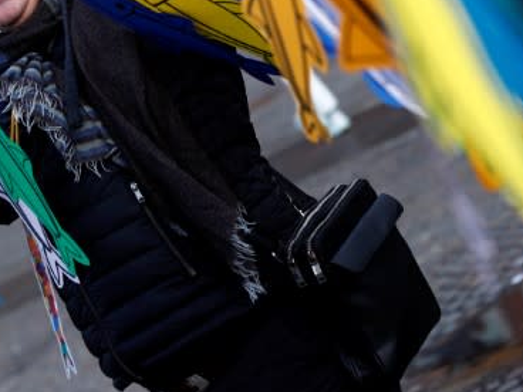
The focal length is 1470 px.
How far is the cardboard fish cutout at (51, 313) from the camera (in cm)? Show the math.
Edges: (31, 234), (73, 377)
True span ~ 31.2 cm
Span in pixels = sqrt((73 - 31)**2 + (377 - 234)**2) = 149 px
Distance from the camera = focal length * true span / span in pixels = 1470 * 31.2 / 149 = 307.8 cm
